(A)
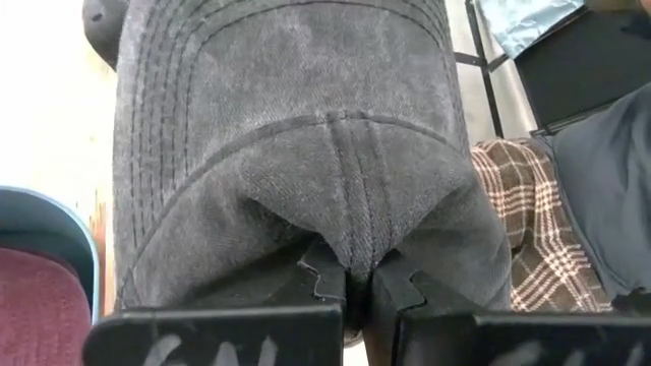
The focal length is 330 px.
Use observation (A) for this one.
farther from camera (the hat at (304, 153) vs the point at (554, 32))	the point at (554, 32)
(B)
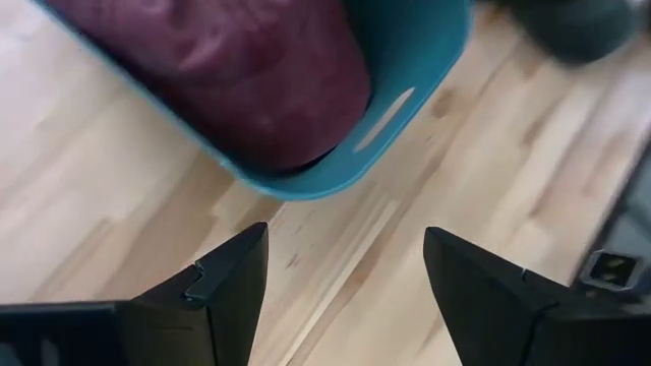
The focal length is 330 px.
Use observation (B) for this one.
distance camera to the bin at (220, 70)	19.7 centimetres
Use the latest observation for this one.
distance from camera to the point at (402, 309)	31.4 centimetres
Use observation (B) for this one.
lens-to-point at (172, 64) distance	19.1 centimetres
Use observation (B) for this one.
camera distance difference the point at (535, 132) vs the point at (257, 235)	26.8 centimetres
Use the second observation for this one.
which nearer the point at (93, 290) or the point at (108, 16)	the point at (108, 16)
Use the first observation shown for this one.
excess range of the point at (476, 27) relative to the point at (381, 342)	221.1 centimetres
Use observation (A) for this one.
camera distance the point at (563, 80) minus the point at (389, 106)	199.2 centimetres
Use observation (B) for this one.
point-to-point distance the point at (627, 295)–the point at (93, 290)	49.4 centimetres
